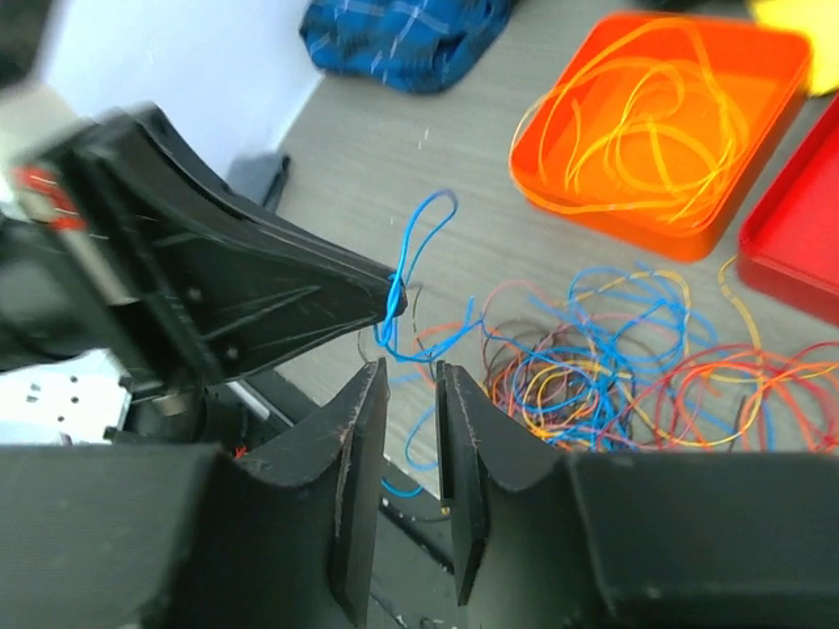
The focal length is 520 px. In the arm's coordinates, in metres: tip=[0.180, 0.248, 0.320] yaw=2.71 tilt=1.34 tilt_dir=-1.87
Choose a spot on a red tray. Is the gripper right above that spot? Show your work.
Red tray: at (774, 261)
Spot straight below the gripper: (607, 485)
Gap right in the image ≈ 0.137 m
Gap up in the image ≈ 0.131 m
Image right, in the arm's axes = (cos(yaw), sin(yaw)) = (cos(2.71), sin(2.71)) = (-0.908, 0.418)
Image up, in the arm's axes = (-sin(yaw), cos(yaw)) = (-0.418, -0.908)
Move = gap right × image right + gap up × image up = 0.137 × (-0.908, 0.418) + 0.131 × (-0.418, -0.908) = (-0.179, -0.062) m
New position = tip + move = (0.180, 0.248) + (-0.179, -0.062) = (0.001, 0.186) m
Length of the move = √((-0.179)² + (-0.062)²) = 0.189 m
Lined up (within 0.02 m)? 0.189 ≥ 0.02, so no
